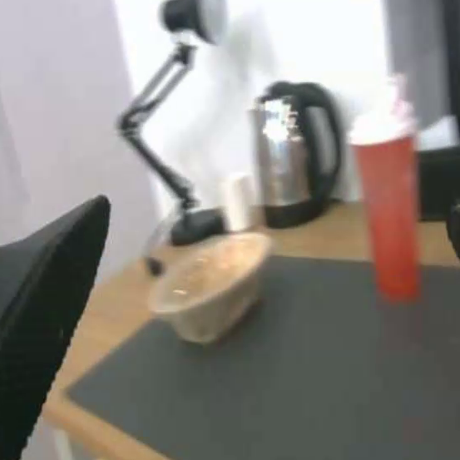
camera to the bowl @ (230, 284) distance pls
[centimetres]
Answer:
About 54.8 cm.
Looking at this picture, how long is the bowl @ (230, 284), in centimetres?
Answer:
About 19.3 cm.
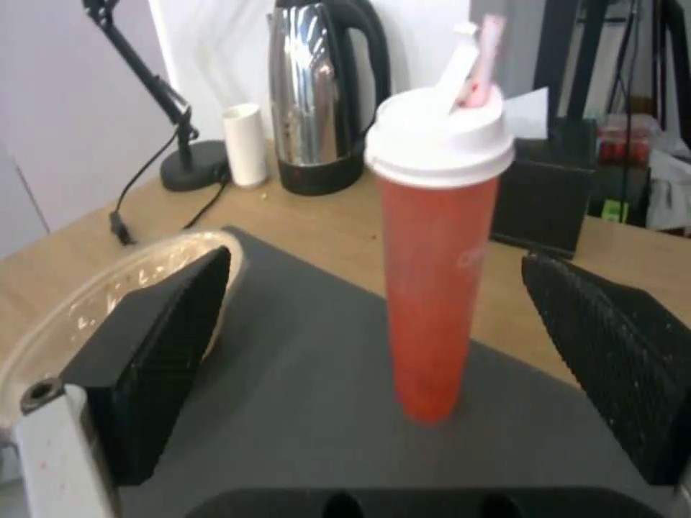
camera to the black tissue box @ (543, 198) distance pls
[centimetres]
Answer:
About 40.8 cm.
